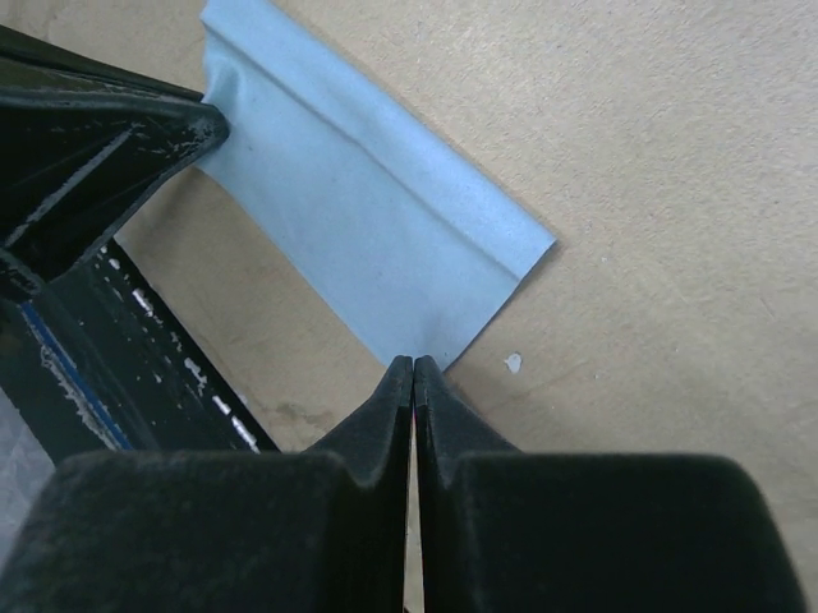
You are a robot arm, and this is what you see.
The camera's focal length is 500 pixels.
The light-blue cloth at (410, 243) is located 4.0 centimetres from the end effector's fingertips.
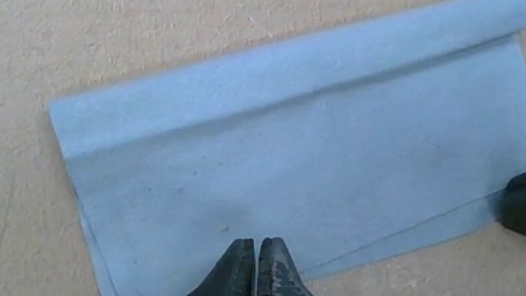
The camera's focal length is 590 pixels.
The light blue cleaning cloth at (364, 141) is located 4.6 centimetres from the end effector's fingertips.
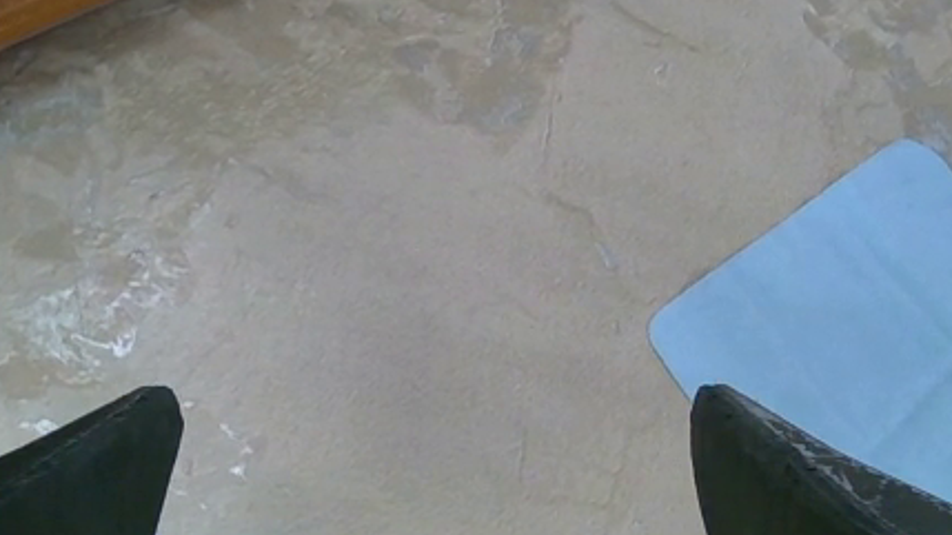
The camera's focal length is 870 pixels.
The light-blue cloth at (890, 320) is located 18.9 centimetres from the end effector's fingertips.
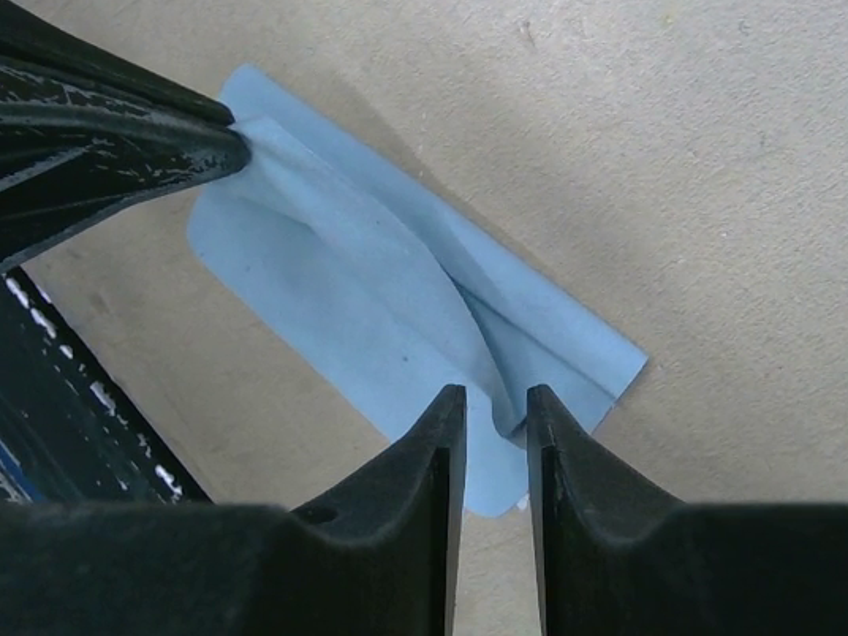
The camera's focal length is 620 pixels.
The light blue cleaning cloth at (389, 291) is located 4.5 centimetres from the end effector's fingertips.
